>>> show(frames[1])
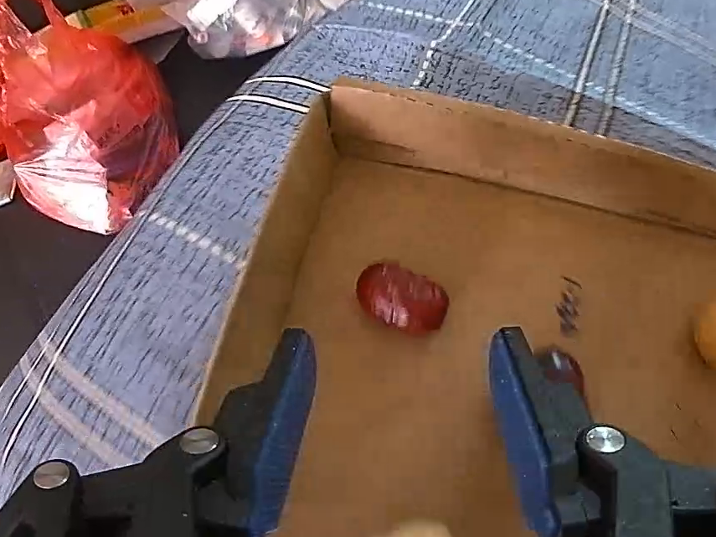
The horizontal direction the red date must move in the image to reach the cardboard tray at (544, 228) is right.
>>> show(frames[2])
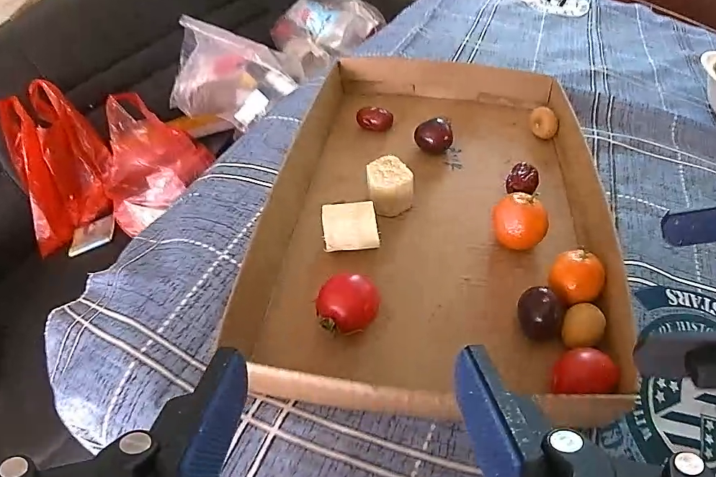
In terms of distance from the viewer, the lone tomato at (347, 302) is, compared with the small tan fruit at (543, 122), closer.
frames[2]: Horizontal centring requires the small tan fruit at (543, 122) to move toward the left.
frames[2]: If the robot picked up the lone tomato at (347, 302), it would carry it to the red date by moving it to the right in the frame.
